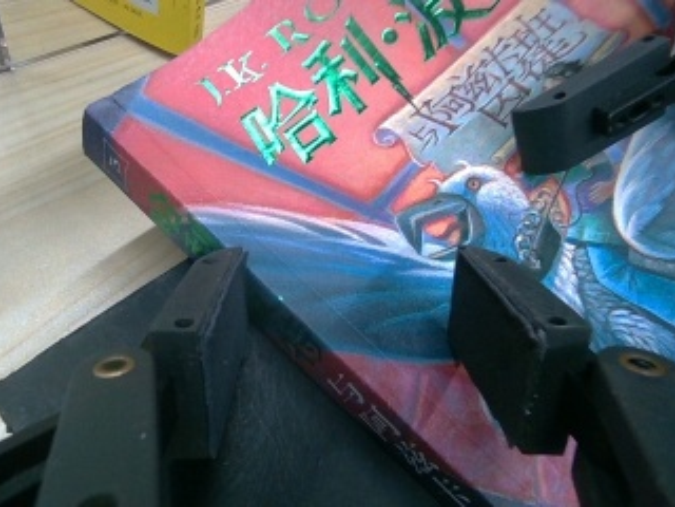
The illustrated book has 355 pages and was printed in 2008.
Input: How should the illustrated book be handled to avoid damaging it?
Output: It should be held gently but securely near the spine, taking care not to bend the cover or scratch its surface.
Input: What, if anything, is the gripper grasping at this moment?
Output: The gripper does not appear to be grasping anything, as its jaws are spread apart over the book.
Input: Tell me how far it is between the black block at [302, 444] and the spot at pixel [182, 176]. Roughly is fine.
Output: 3 in
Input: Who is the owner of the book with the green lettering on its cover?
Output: The owner of the book cannot be determined from the photo.
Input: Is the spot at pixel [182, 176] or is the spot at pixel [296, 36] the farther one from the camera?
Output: The farther one is the spot at pixel [296, 36].
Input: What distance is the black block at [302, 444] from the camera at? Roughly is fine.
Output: The camera is 4 in from the black block at [302, 444].
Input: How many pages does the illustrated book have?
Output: The illustrated book has 355 pages.
